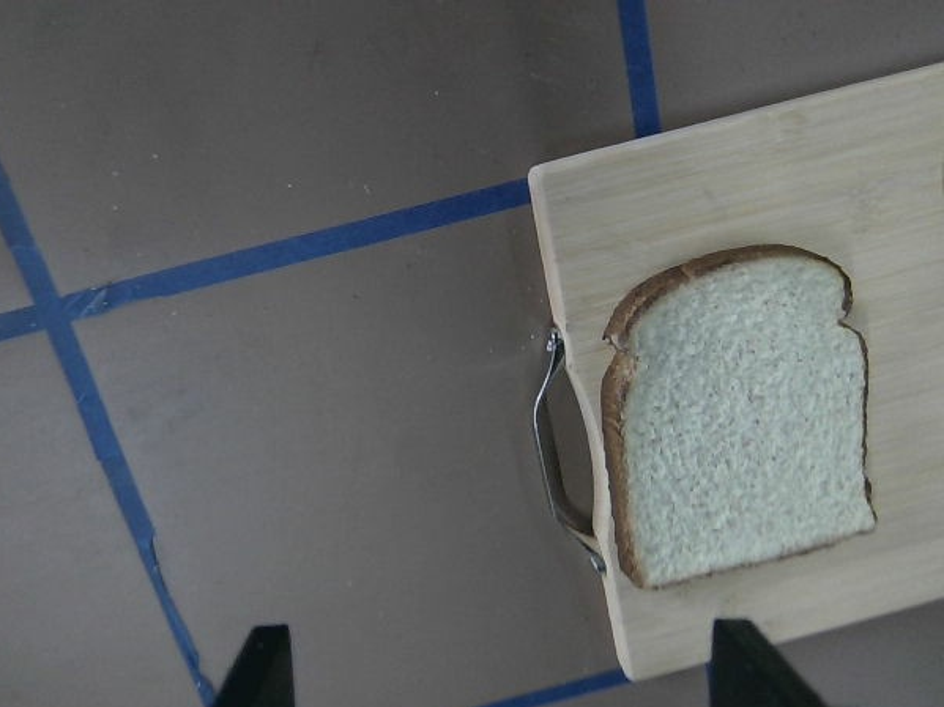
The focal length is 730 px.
* **the bread at [735, 384] forward offset from the jaw tips along the gripper's axis (cm):** 13.3
* **planar fingertip move to the bread at [735, 384] (cm; use signs: + is right and up):** 10.2, 4.1
